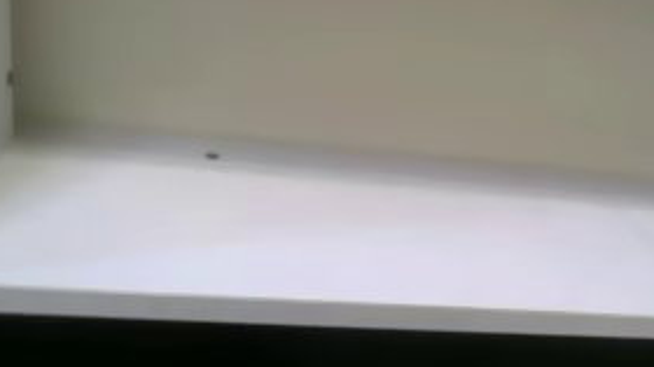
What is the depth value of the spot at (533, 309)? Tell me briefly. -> The distance from the camera to the spot at (533, 309) is 34.0 centimeters.
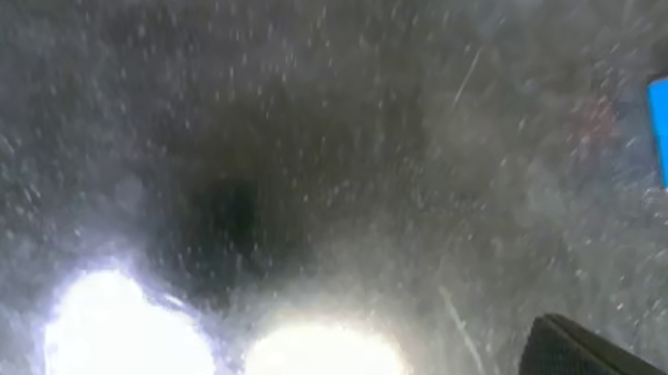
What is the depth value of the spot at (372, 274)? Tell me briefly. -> The distance from the camera to the spot at (372, 274) is 25.6 centimeters.
